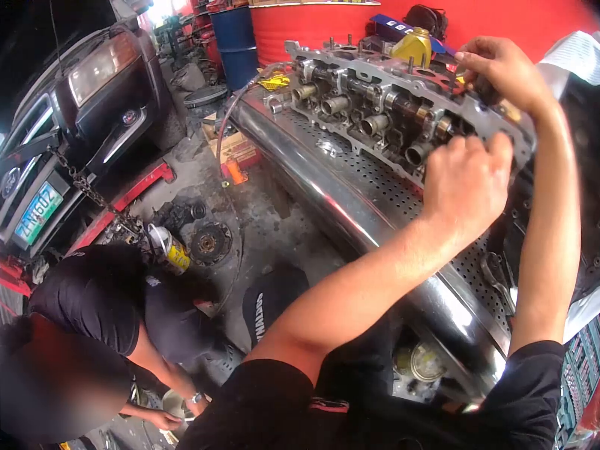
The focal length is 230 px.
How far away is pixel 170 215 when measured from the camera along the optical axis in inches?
44.60

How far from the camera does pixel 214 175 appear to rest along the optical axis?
1.307 metres

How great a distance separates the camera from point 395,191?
0.378 metres

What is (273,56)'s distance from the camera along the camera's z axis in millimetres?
823

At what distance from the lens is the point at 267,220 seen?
3.644 feet

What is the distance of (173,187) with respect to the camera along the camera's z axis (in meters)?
1.273

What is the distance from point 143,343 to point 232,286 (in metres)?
0.564

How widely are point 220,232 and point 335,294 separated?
3.004 feet

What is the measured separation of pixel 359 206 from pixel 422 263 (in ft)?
0.603

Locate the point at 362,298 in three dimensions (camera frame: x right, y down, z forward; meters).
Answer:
(0.065, 0.077, 0.227)

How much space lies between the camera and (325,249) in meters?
1.019

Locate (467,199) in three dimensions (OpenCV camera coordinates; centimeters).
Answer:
(14.7, -2.4, 16.3)

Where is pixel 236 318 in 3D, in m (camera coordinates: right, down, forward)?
(-0.269, 0.387, 0.885)

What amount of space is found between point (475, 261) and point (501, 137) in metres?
0.244

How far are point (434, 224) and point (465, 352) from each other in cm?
25.5

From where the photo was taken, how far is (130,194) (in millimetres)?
1089

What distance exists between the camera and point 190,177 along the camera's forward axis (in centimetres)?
131.7
